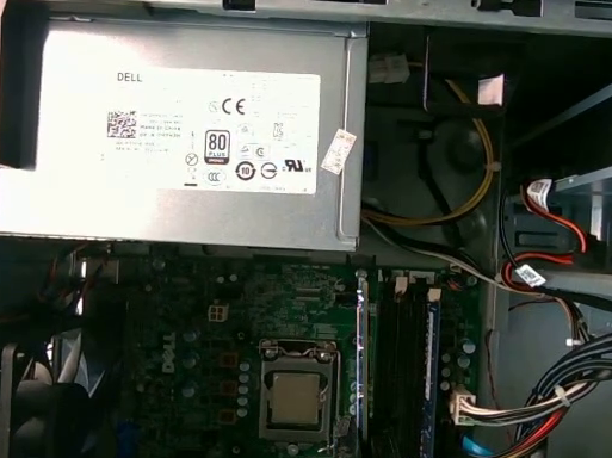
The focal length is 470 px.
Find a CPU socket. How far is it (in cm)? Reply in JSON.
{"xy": [300, 377], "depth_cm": 30.2}
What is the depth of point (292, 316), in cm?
30.9
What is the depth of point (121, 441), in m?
0.298
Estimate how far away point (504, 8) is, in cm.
16.0
